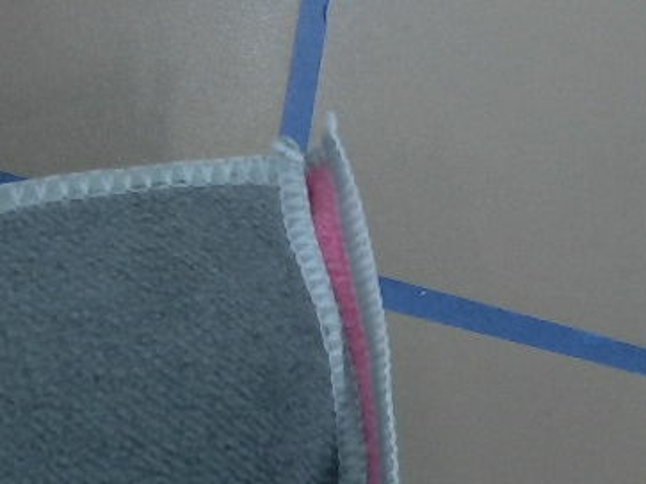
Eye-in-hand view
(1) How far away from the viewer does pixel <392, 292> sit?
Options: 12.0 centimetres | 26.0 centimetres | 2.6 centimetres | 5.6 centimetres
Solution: 26.0 centimetres
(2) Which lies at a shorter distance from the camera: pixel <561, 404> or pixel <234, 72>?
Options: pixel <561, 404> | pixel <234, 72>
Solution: pixel <234, 72>
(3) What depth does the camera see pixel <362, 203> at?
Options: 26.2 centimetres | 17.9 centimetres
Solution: 26.2 centimetres
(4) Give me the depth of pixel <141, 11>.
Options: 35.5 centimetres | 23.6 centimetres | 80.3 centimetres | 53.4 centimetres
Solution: 23.6 centimetres
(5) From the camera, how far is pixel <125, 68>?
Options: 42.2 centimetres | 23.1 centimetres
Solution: 23.1 centimetres
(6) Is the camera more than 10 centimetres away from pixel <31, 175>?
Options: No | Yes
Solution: Yes
